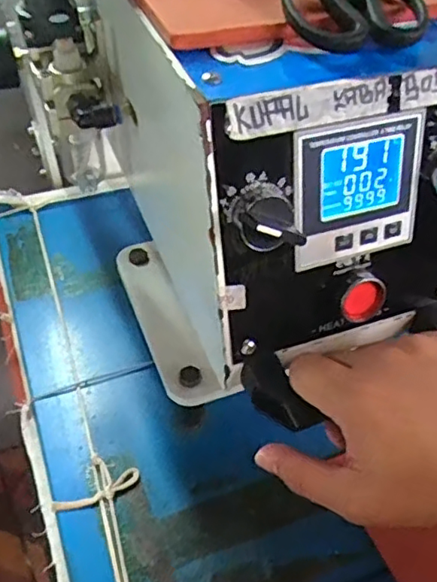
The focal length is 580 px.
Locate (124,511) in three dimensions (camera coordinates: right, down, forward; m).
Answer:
(-0.074, 0.173, 0.450)

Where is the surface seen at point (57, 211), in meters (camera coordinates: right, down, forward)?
(-0.191, -0.093, 0.707)

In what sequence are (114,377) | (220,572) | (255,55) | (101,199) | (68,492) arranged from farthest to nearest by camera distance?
1. (101,199)
2. (114,377)
3. (68,492)
4. (220,572)
5. (255,55)

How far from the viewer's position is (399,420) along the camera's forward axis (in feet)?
0.88

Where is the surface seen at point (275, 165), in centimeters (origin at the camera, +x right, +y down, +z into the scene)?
(2.7, -5.8, 27.3)

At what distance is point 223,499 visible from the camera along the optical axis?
0.46m

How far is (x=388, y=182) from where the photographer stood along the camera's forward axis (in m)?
0.30

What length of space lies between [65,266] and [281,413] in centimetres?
39.3

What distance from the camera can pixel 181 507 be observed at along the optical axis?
1.498 ft

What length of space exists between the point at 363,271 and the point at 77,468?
11.72 inches

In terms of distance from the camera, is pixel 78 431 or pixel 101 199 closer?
pixel 78 431

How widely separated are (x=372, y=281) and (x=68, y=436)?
31.1 cm

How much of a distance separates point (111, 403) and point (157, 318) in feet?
0.30

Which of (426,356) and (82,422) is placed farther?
(82,422)

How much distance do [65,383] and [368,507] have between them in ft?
1.11

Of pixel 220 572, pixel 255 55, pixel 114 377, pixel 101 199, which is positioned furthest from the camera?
pixel 101 199

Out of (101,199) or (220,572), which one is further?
(101,199)

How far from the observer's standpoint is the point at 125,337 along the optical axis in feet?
1.91

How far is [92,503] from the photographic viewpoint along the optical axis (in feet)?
1.49

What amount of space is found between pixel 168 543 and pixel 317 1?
1.233 feet

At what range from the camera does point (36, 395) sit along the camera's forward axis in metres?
0.53

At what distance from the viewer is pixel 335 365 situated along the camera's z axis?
295 millimetres

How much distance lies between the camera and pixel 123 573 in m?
0.42
